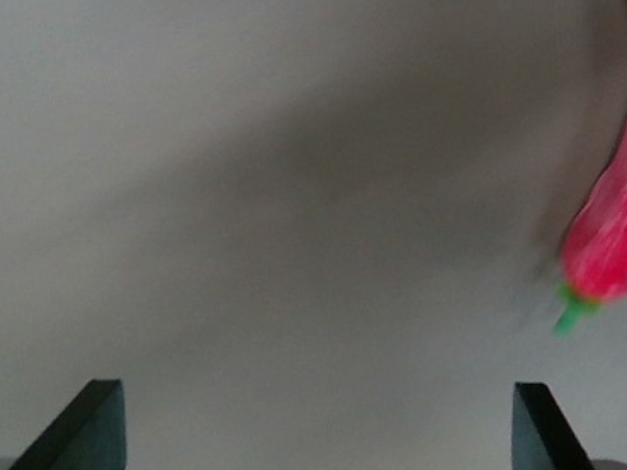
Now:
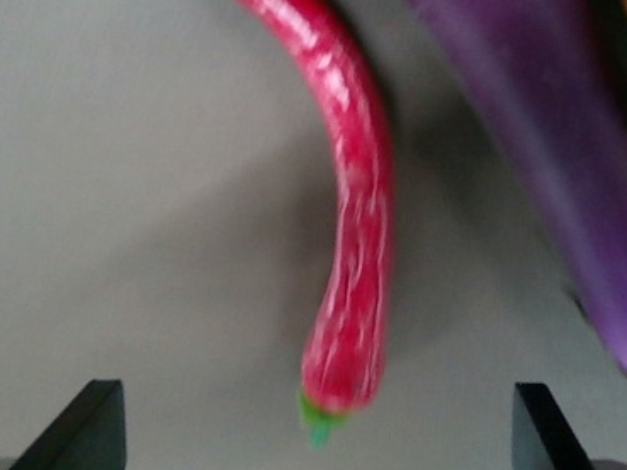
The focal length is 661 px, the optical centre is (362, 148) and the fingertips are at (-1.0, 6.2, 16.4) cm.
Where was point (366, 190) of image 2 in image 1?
out of view
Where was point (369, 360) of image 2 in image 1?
out of view
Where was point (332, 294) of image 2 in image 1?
[626, 195]
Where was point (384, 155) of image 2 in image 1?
out of view
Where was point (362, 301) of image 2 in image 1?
out of view
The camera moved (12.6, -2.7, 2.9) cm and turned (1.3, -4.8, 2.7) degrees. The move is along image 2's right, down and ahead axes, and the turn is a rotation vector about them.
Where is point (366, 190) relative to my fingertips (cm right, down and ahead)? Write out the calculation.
In image 1: out of view, so can't triangulate
Depth by eye ≈ 18.8 cm
Right of the camera = (x − centre x) × depth ÷ focal length = (366 − 362) × 18.8 ÷ 661 = 0.1 cm
Down from the camera = (y − centre y) × depth ÷ focal length = (190 − 148) × 18.8 ÷ 661 = 1.2 cm
From the fingertips = (right, down, depth) − fingertips = (0.1, 1.2, 18.8) − (-1.0, 6.2, 16.4) = (1.1, -5.0, 2.4) cm
Would closing now pinch that exact spot? no
